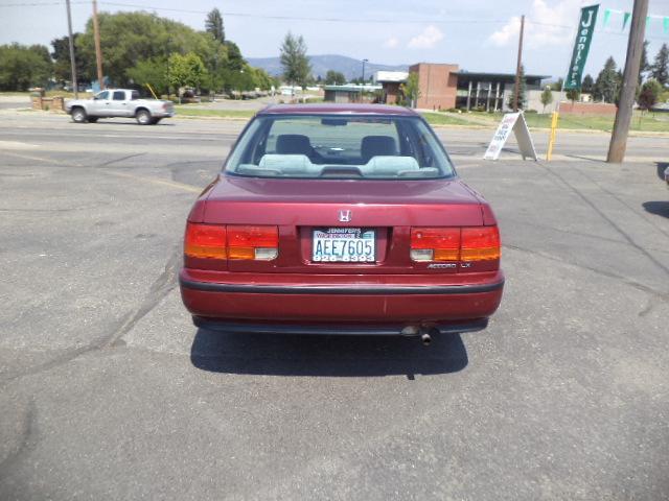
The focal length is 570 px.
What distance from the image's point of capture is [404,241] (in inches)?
117

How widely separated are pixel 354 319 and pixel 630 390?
1.71 meters

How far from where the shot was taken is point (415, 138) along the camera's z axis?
4.46 metres

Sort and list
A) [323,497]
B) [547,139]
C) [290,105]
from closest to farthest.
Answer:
[323,497] < [290,105] < [547,139]

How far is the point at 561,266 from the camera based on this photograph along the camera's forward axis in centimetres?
572

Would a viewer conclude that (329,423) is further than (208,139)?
No

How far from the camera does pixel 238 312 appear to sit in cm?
302

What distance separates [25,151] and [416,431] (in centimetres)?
1429

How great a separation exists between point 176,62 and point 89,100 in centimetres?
3614

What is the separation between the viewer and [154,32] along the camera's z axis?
72500mm

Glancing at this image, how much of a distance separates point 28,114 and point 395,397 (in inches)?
1413

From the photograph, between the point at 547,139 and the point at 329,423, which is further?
the point at 547,139

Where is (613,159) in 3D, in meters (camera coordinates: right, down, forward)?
(7.29, -2.39, 14.90)

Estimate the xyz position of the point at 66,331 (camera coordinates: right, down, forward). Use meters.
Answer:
(-1.85, 0.56, 3.93)

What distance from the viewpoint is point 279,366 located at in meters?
3.54

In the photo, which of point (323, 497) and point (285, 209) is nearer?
point (323, 497)

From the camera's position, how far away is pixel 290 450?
107 inches

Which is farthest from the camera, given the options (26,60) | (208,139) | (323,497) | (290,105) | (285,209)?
(26,60)

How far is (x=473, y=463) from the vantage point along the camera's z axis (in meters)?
2.63

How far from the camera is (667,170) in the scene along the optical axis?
8.46 metres

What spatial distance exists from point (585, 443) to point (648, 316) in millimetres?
2087

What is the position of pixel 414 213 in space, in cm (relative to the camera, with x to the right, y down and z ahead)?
(42, -19, 296)

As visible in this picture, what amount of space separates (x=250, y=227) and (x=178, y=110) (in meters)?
41.7
